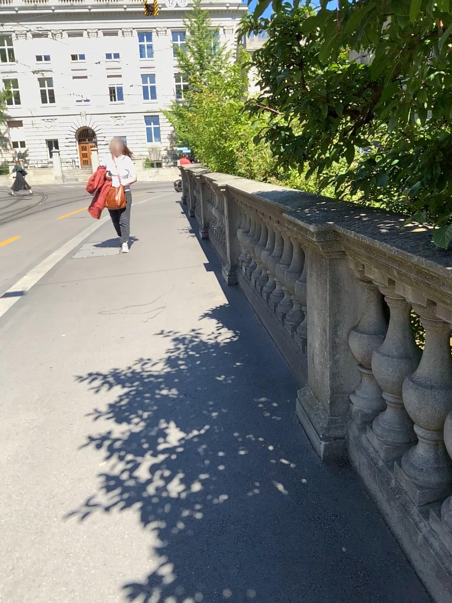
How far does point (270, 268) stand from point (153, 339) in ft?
3.47

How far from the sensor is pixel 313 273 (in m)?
2.21

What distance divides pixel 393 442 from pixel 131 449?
1.23m

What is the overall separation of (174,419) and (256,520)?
2.92 ft

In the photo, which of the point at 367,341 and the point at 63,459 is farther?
the point at 63,459

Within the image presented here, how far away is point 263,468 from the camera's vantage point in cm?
220

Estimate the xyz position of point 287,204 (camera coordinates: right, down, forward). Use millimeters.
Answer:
(318, -500, 2643)

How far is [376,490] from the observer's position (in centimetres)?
187

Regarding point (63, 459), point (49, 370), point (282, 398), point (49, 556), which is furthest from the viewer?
point (49, 370)

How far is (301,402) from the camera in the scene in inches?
96.4

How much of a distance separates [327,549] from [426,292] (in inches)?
38.2

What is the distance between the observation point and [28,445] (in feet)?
8.28

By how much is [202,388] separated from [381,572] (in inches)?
61.0

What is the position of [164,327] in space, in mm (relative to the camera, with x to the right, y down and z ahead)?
(-511, 228, 4117)

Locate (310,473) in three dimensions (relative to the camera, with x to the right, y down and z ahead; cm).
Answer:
(36, 74, 215)

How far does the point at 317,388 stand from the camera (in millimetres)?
2283

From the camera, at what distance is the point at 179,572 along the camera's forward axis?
5.53 feet

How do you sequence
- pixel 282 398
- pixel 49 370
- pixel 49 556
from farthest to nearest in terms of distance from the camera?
pixel 49 370, pixel 282 398, pixel 49 556

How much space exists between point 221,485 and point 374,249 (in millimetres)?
1183

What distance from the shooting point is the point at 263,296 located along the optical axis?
3.93 meters

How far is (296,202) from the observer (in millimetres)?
2566

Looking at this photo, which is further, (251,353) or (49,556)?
(251,353)

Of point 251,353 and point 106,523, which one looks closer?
point 106,523
